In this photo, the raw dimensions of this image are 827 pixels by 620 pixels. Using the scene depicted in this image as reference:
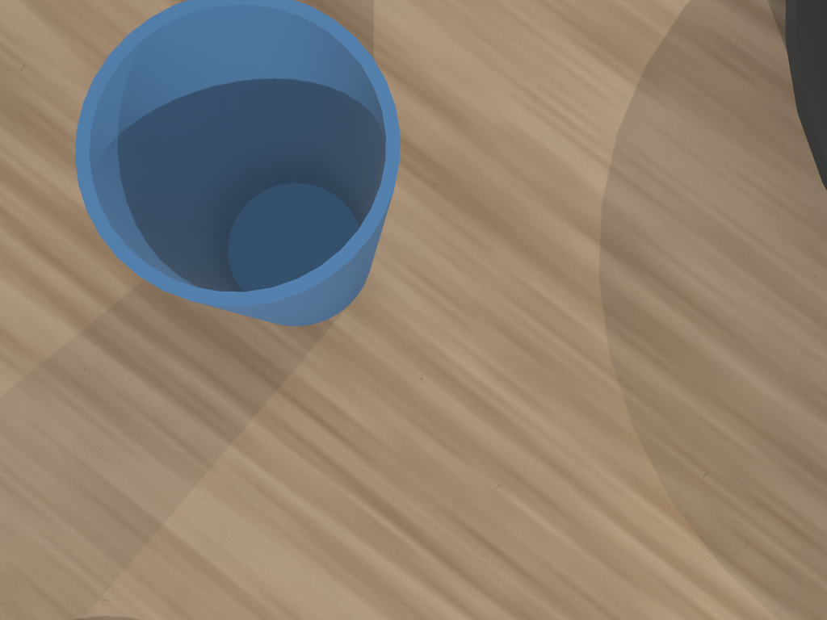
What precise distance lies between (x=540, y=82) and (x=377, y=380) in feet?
0.356

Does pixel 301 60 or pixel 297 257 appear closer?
pixel 301 60

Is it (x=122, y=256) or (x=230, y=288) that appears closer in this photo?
(x=122, y=256)

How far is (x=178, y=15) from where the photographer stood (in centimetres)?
23.3

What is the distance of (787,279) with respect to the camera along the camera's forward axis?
0.342 meters

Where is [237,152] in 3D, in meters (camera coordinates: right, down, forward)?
(-0.049, -0.044, 0.307)

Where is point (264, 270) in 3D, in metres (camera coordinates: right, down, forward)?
(-0.046, -0.012, 0.338)

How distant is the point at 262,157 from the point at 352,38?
0.091 meters

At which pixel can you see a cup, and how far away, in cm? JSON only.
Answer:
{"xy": [241, 157], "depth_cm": 31.2}

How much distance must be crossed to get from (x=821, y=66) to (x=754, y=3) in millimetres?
33

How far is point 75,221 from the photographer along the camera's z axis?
0.345 meters

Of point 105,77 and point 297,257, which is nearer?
point 105,77

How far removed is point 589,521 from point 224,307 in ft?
0.499

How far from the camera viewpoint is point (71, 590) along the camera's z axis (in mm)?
329

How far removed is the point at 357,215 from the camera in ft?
1.095

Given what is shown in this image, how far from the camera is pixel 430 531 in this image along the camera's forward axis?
331 mm

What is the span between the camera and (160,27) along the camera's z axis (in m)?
0.233

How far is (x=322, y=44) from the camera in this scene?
0.790ft
